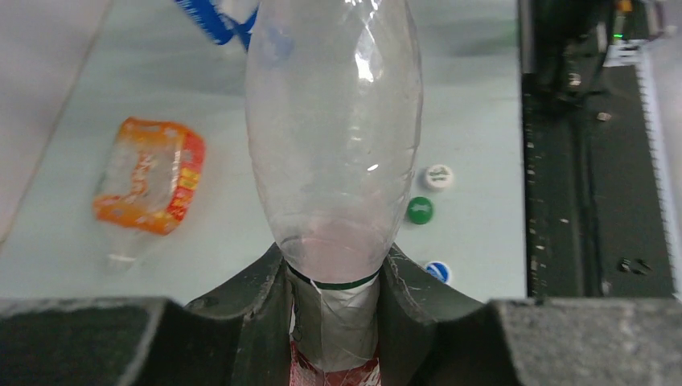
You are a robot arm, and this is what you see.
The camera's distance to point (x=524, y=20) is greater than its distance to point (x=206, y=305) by 37.5 centimetres.
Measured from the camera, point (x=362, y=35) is 7.7 centimetres away.
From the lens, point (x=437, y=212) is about 38.9 centimetres away.
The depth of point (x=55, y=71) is 58.3 centimetres.
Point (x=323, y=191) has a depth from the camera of 8.2 centimetres.
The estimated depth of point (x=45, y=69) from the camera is 56.9 centimetres.
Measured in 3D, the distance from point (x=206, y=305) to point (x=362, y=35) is 6.8 centimetres.
